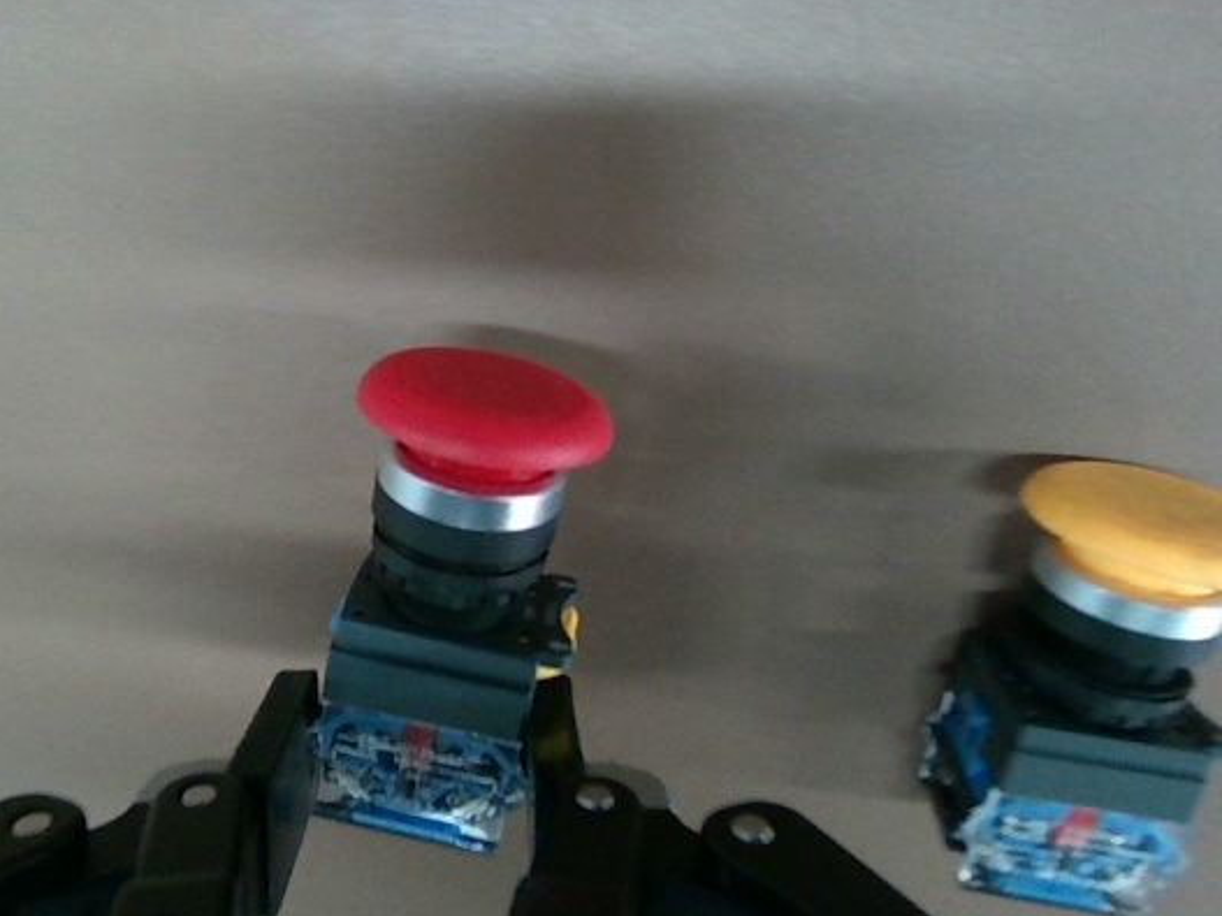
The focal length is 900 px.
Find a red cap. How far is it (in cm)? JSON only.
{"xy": [483, 420], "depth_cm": 13.1}
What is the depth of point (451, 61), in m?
0.165
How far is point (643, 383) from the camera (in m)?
0.178
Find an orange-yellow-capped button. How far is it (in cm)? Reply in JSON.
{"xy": [1137, 527], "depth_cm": 15.0}
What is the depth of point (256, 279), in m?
0.183
